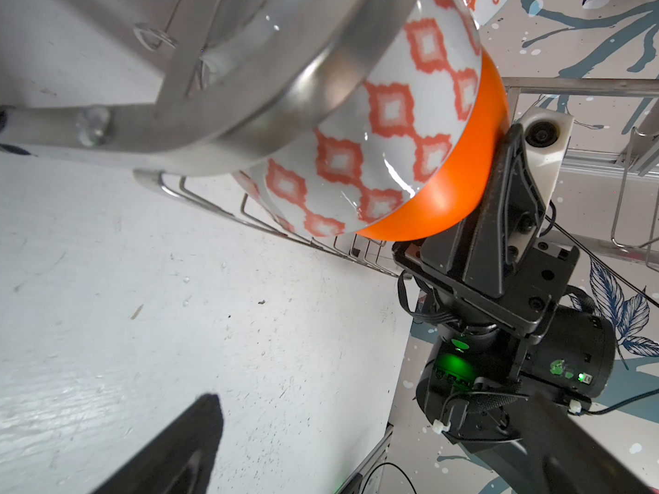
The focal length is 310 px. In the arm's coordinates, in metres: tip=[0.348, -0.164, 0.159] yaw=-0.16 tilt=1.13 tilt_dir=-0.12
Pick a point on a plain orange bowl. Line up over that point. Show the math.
Plain orange bowl: pixel (447, 199)
Spot straight below the gripper: (89, 285)
Offset right in the image ≈ 0.072 m
Offset up in the image ≈ 0.040 m
Image right, in the arm's axes = (cos(yaw), sin(yaw)) = (cos(-0.16), sin(-0.16)) = (0.987, -0.159)
Image up, in the arm's axes = (-sin(yaw), cos(yaw)) = (0.159, 0.987)
Move = offset right × image right + offset up × image up = 0.072 × (0.987, -0.159) + 0.040 × (0.159, 0.987) = (0.077, 0.028) m
New position = tip + move = (0.348, -0.164) + (0.077, 0.028) = (0.425, -0.136) m
Length of the move = √(0.077² + 0.028²) = 0.082 m
Lined up to begin with (within 0.02 m)? 0.082 ≥ 0.02, so no
